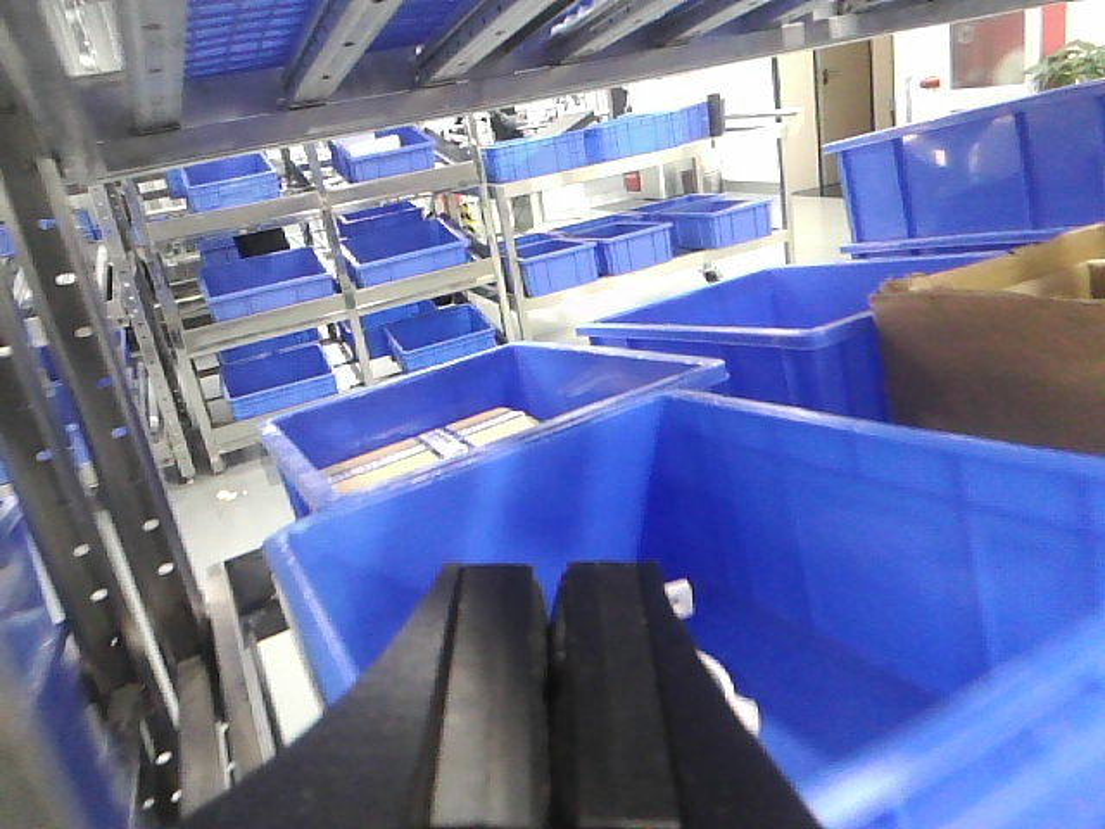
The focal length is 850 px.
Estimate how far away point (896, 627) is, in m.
0.504
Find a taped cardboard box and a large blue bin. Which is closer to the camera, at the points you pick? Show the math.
Taped cardboard box: pixel (991, 344), depth ≈ 67.0 cm
Large blue bin: pixel (1019, 164), depth ≈ 106.3 cm
Comparison: 67.0 < 106.3
Closer to the camera: taped cardboard box
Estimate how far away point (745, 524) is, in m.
0.616
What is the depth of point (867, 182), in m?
1.294
